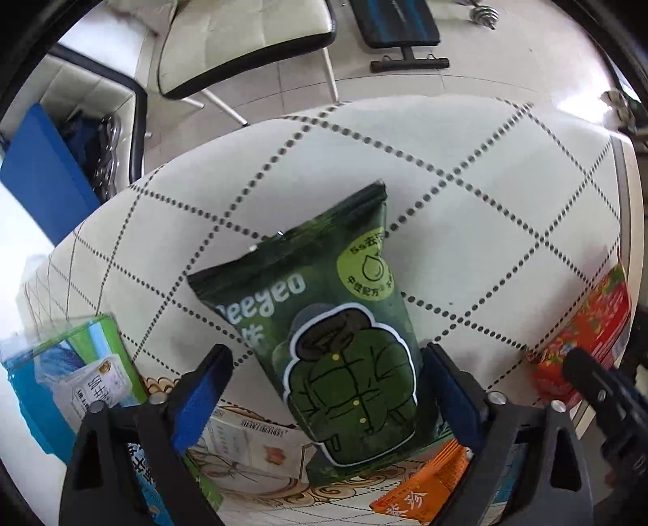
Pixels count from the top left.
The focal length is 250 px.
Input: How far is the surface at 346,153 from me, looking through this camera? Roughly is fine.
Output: 9 cm
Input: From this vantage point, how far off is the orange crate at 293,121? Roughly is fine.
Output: No orange crate in view, so I can't say.
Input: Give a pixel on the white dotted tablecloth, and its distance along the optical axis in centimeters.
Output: 465,226, 9 cm
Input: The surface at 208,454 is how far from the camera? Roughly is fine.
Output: 16 cm
